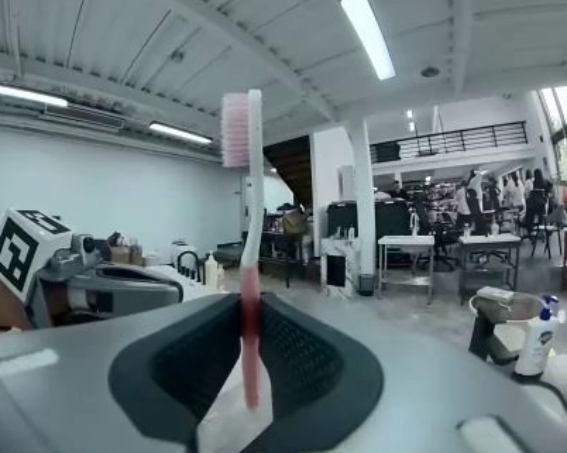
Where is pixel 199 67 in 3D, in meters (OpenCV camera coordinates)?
(-0.930, -1.812, 1.889)

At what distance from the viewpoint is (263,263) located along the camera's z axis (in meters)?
4.080

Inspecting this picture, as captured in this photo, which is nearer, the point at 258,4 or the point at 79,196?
the point at 258,4

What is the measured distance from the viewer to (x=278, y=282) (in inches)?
138.91

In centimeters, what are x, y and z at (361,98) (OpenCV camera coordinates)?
(124.4, -189.6, 281.8)

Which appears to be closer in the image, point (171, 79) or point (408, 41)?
point (408, 41)

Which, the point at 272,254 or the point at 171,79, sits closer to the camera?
the point at 171,79

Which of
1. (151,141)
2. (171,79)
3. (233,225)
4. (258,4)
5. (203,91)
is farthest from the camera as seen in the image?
(233,225)

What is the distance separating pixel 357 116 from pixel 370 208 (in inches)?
56.31

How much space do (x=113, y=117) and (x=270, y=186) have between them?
4.180 m

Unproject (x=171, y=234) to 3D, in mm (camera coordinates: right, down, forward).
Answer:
(-2425, 238, 4264)

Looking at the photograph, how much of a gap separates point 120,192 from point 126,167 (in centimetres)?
52.4

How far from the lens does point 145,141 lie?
3390 millimetres

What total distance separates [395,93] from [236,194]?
14.607 feet

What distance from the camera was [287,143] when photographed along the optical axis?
4303mm

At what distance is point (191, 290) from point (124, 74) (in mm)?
2584

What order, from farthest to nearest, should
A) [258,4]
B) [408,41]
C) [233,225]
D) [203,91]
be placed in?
[233,225] → [203,91] → [408,41] → [258,4]

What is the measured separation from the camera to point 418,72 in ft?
6.883

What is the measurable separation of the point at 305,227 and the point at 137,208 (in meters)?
3.313

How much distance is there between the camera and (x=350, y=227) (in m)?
3.388

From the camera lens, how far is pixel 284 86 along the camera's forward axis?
2.482m

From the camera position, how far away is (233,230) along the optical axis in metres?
5.701

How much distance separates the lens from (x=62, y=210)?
8.211 feet
